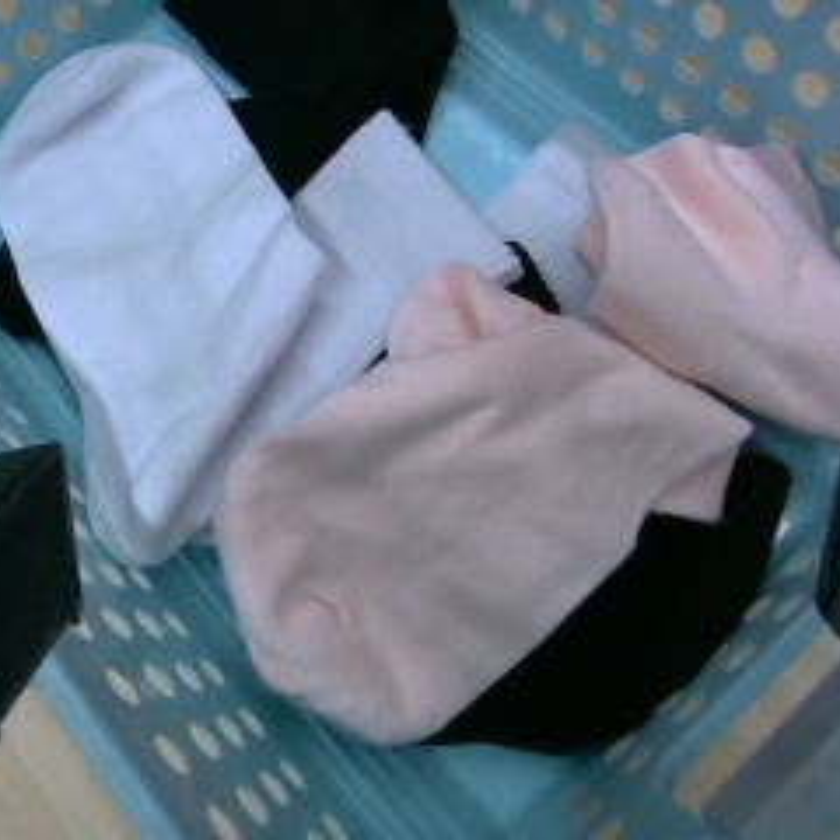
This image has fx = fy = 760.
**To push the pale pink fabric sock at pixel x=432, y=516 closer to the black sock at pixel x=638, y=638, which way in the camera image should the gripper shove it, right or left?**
Right.

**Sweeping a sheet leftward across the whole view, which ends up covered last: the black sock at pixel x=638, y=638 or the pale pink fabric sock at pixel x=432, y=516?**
The pale pink fabric sock.

